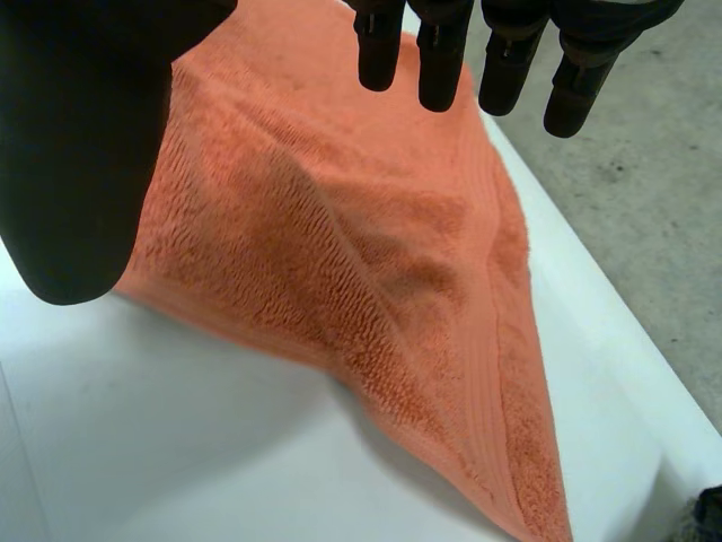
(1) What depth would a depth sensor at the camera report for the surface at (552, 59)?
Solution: 20.4 inches.
